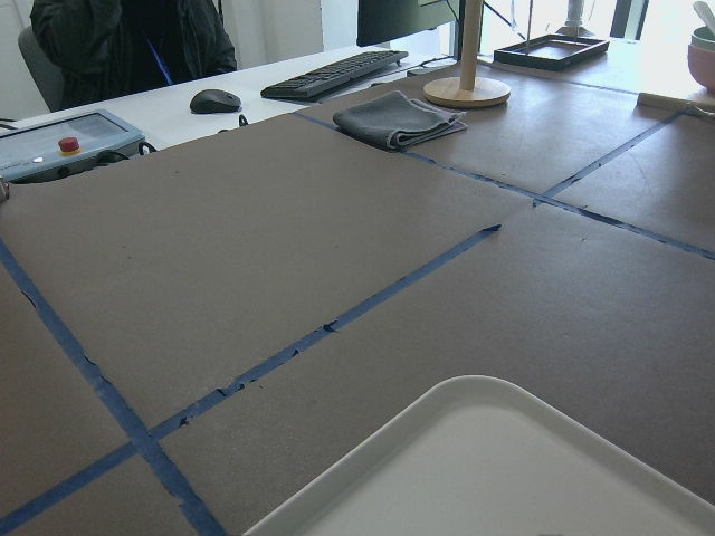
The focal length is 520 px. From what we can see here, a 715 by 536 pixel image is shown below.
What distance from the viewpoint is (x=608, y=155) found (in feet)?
1.893

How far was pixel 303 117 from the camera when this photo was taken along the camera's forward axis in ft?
2.372

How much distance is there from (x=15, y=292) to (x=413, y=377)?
30.8 centimetres

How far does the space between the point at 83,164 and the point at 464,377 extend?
0.765 m

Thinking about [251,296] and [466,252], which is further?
[466,252]

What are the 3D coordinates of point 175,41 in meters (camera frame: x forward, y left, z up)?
(1.266, 0.444, 0.560)

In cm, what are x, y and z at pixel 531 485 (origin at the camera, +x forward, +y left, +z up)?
(24.1, -8.0, -9.9)

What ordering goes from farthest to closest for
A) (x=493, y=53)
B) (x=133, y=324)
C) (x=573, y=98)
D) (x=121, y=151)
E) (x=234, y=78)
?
(x=234, y=78), (x=493, y=53), (x=121, y=151), (x=573, y=98), (x=133, y=324)

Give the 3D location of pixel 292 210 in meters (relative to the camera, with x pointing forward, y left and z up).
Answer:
(0.489, 0.062, 0.057)

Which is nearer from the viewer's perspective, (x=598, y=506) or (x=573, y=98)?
(x=598, y=506)

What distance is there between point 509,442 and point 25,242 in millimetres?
430

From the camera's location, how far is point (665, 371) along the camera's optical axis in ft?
0.988

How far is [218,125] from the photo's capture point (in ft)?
3.300

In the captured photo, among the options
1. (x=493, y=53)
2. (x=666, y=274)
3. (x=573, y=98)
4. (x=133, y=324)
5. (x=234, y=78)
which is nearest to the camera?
(x=133, y=324)

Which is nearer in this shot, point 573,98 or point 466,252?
point 466,252

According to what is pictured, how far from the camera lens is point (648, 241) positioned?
0.421m

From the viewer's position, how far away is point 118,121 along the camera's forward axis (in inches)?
37.27

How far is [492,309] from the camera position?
354mm

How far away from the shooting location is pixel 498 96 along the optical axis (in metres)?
0.727

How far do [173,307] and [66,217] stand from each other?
0.680 ft

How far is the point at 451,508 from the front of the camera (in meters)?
0.233

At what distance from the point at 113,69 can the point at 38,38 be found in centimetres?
15.6

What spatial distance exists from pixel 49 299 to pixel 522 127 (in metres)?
0.554
